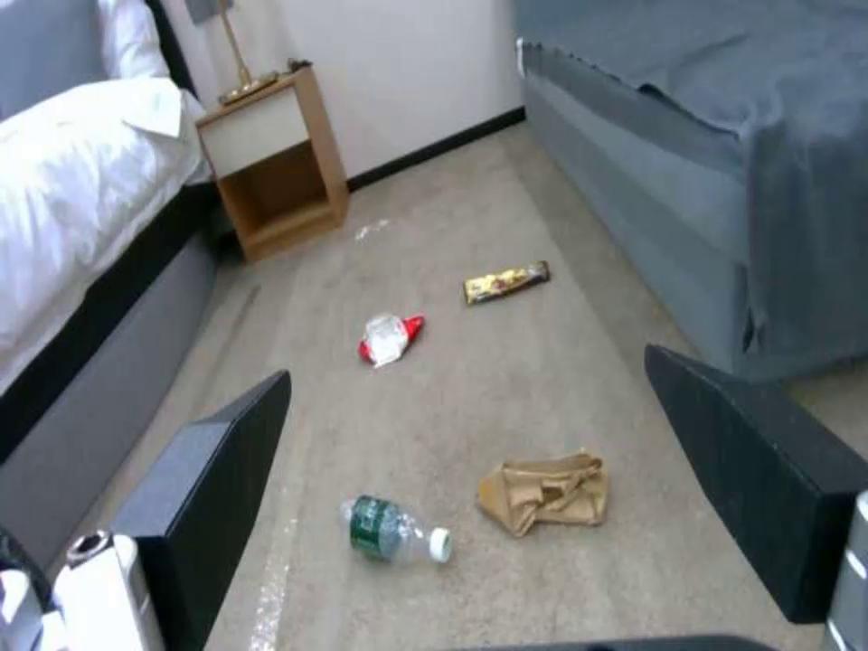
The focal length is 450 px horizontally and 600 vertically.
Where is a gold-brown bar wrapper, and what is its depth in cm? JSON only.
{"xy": [506, 280], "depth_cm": 105.2}
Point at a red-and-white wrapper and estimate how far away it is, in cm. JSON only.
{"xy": [389, 337], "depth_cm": 101.7}
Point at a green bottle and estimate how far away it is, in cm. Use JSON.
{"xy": [389, 533], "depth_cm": 62.8}
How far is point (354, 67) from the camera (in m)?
1.845
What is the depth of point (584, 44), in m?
1.068
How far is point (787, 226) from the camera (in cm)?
48.6
